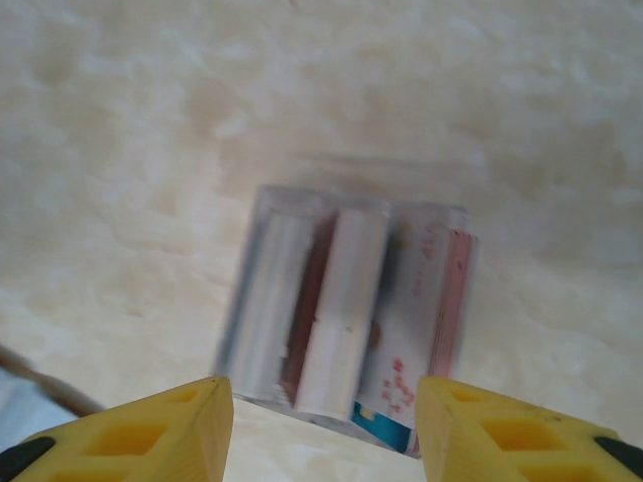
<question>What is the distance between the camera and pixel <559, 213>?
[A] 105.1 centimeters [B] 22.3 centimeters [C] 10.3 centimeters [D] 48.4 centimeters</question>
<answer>B</answer>
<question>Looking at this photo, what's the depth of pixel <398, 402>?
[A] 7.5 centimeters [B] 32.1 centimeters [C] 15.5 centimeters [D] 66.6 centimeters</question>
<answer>C</answer>
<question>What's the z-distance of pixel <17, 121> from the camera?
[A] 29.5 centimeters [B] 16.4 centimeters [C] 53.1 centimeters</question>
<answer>A</answer>
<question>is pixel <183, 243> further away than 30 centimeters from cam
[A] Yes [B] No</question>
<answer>B</answer>
